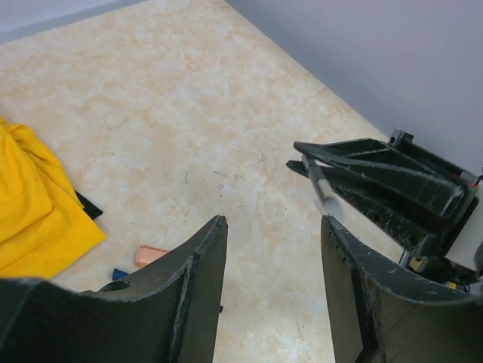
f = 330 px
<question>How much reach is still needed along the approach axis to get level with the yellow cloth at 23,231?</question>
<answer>About 10.1 centimetres</answer>
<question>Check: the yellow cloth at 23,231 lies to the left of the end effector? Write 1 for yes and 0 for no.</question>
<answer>1</answer>
